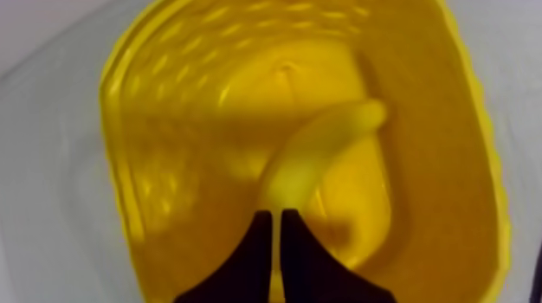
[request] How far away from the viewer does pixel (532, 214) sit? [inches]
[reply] about 8.6 in
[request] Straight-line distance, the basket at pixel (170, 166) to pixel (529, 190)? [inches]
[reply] about 11.5 in
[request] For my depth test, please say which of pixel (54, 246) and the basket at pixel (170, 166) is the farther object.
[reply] pixel (54, 246)
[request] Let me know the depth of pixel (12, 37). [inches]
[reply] about 13.1 in
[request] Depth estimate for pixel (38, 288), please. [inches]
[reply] about 12.9 in
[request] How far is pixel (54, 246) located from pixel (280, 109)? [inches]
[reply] about 12.1 in
